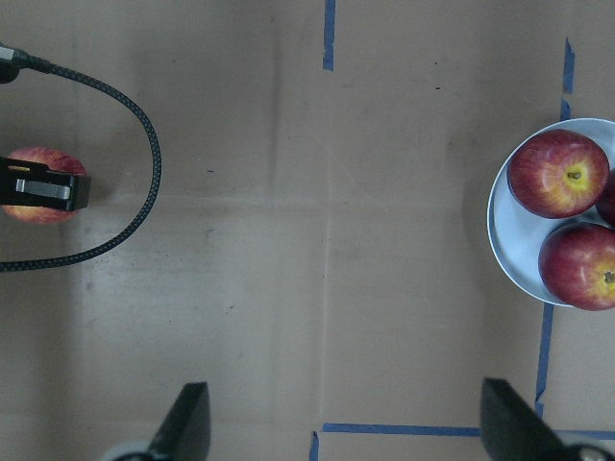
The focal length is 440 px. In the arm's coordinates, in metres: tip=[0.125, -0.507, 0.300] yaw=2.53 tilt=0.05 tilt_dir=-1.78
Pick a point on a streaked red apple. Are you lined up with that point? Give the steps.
Streaked red apple: at (578, 254)
Going straight down, the gripper lands at: (328, 273)
Error right in the image ≈ 0.222 m
Error up in the image ≈ 0.023 m
Image right, in the arm's axes = (cos(yaw), sin(yaw)) = (cos(2.53), sin(2.53)) = (-0.819, 0.574)
Image up, in the arm's axes = (-sin(yaw), cos(yaw)) = (-0.574, -0.819)
Move = error right × image right + error up × image up = 0.222 × (-0.819, 0.574) + 0.023 × (-0.574, -0.819) = (-0.195, 0.109) m
New position = tip + move = (0.125, -0.507) + (-0.195, 0.109) = (-0.070, -0.398) m
Distance to move = √((-0.195)² + 0.109²) = 0.223 m
Lined up (within 0.02 m)? 0.223 ≥ 0.02, so no
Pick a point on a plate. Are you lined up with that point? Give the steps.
Plate: at (517, 232)
Going straight down, the gripper lands at: (328, 273)
Error right in the image ≈ 0.191 m
Error up in the image ≈ 0.040 m
Image right, in the arm's axes = (cos(yaw), sin(yaw)) = (cos(2.53), sin(2.53)) = (-0.819, 0.574)
Image up, in the arm's axes = (-sin(yaw), cos(yaw)) = (-0.574, -0.819)
Move = error right × image right + error up × image up = 0.191 × (-0.819, 0.574) + 0.040 × (-0.574, -0.819) = (-0.179, 0.077) m
New position = tip + move = (0.125, -0.507) + (-0.179, 0.077) = (-0.054, -0.430) m
Distance to move = √((-0.179)² + 0.077²) = 0.195 m
Lined up (within 0.02 m)? 0.195 ≥ 0.02, so no
